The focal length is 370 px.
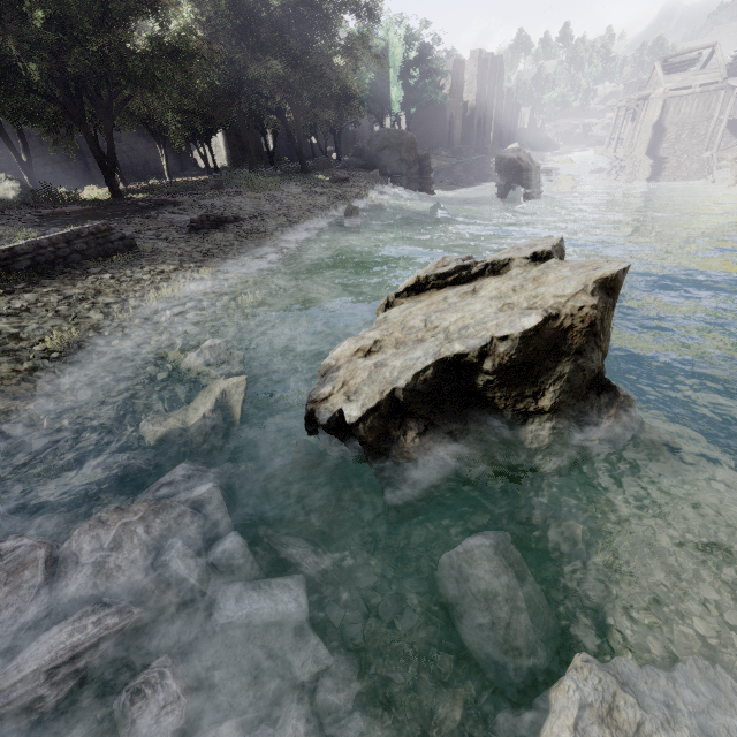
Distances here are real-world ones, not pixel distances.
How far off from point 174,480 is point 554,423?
3890 millimetres

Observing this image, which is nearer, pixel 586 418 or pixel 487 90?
pixel 586 418

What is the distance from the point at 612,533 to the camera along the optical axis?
394cm

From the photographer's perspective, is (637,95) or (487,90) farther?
(487,90)

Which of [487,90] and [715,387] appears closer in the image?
[715,387]

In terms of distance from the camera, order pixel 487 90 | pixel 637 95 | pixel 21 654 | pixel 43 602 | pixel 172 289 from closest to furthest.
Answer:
pixel 21 654 → pixel 43 602 → pixel 172 289 → pixel 637 95 → pixel 487 90

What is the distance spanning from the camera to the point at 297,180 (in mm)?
20859

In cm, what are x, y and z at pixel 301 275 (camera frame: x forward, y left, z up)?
(934, 171, 235)

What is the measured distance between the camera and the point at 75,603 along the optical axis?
2793 mm

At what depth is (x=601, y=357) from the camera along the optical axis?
343 centimetres

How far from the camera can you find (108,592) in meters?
2.81

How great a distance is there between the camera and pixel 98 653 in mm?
2471

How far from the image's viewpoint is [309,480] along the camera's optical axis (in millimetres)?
4363

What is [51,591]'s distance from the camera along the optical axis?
2.83 metres

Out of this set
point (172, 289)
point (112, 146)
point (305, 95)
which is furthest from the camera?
point (305, 95)

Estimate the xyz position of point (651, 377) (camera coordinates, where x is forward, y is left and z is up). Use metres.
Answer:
(6.25, -4.79, -0.15)

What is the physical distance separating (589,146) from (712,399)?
80073mm

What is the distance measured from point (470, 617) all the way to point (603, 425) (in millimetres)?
2277

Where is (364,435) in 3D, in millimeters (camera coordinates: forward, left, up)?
(3195, 35, -584)

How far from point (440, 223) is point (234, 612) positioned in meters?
16.3

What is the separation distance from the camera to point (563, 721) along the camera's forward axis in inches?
82.7

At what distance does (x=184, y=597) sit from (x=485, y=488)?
3144 mm

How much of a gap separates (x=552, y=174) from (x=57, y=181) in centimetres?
3236
